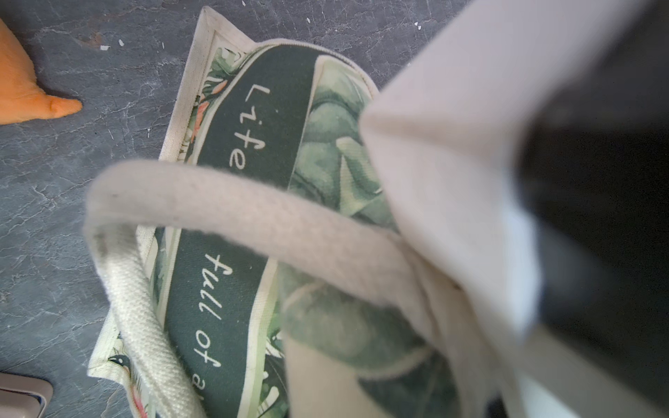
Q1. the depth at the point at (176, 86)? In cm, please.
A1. 23.9

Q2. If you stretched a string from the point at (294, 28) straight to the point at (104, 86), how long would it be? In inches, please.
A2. 7.9

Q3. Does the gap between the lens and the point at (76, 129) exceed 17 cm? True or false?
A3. true

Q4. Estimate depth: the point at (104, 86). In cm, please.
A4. 21.9

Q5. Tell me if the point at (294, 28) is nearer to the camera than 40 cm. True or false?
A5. true

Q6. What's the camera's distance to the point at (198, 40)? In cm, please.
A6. 24.1

